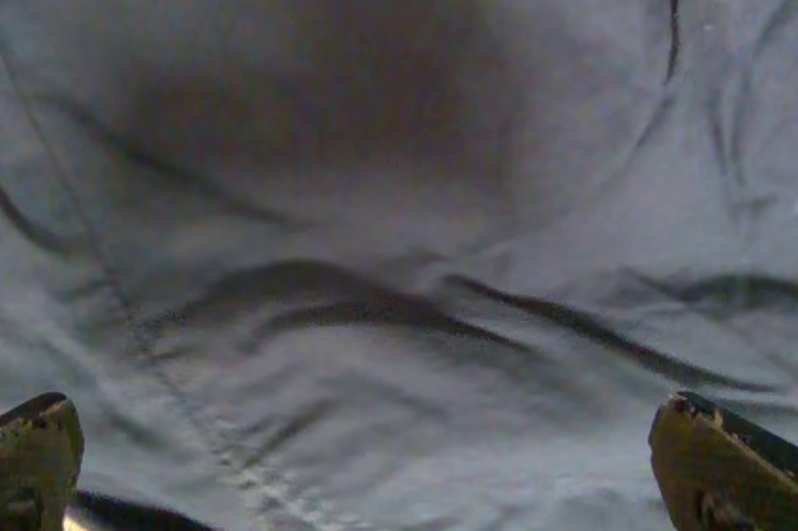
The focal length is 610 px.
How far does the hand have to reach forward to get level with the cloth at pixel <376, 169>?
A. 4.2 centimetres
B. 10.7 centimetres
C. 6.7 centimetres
B

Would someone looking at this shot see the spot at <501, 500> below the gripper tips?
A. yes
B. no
A

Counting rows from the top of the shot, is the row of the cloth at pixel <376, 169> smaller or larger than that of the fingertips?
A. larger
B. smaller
B

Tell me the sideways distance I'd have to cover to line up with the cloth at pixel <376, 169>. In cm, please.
Right by 0.2 centimetres.

